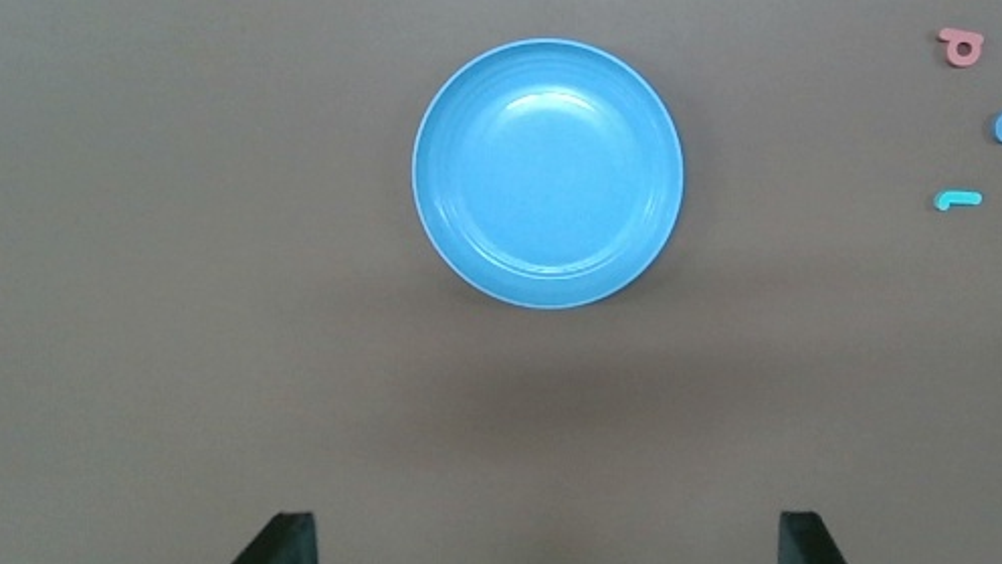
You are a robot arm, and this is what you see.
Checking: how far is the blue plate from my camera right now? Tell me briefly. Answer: Around 58.5 cm.
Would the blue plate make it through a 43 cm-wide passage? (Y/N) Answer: Y
